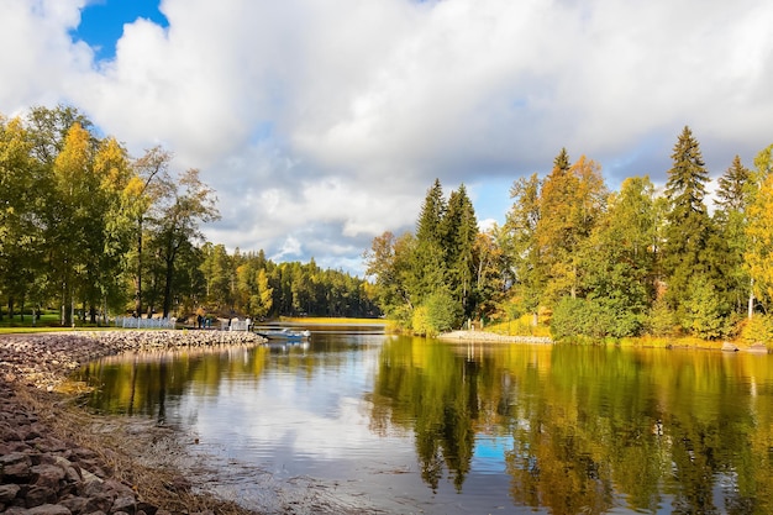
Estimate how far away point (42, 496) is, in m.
5.836
